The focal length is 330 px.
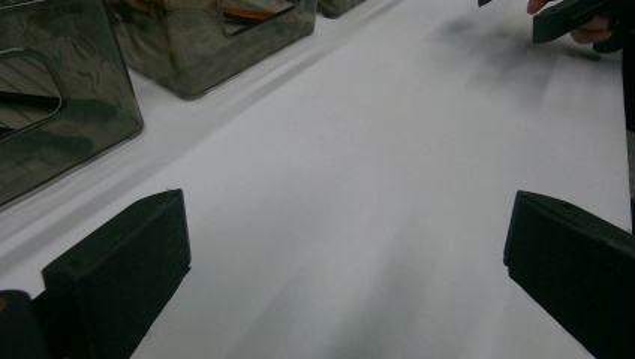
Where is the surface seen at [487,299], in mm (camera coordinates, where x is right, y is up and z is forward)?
(76, -54, 145)

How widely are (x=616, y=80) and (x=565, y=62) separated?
4.4 centimetres

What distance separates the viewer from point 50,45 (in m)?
0.13

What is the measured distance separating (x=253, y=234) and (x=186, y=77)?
0.11 m

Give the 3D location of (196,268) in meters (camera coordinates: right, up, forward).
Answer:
(-0.052, -0.038, 0.140)

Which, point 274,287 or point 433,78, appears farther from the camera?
point 433,78

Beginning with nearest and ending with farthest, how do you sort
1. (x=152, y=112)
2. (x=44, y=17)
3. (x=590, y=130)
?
(x=44, y=17), (x=152, y=112), (x=590, y=130)

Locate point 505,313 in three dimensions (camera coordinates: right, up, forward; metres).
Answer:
(0.083, -0.059, 0.142)

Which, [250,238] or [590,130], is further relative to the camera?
[590,130]

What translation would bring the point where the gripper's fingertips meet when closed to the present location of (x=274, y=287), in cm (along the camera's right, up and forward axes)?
(-2.8, -3.9, 2.5)

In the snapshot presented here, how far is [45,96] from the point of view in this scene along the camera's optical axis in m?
0.20

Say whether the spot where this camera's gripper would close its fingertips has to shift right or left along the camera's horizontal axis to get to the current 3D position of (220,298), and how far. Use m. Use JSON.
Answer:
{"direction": "left", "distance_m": 0.049}

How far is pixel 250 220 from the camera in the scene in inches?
6.28

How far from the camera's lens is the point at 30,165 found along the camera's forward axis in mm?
147

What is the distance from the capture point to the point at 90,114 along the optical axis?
15.9 centimetres

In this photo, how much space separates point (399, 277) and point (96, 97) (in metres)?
0.17

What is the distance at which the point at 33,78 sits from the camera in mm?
207

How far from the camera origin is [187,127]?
0.20m

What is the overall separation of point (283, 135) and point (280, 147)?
1.1 centimetres

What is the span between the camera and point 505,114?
244 millimetres

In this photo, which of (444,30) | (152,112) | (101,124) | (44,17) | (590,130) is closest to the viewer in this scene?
(44,17)

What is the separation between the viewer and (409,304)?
14.0 cm

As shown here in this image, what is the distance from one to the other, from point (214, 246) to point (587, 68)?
373mm

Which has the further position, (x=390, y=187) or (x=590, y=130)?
(x=590, y=130)

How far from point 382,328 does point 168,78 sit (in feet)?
0.63

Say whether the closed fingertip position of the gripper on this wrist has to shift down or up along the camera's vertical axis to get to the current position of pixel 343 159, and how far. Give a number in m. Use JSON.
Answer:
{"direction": "up", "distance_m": 0.020}

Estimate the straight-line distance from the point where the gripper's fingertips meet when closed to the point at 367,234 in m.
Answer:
0.05
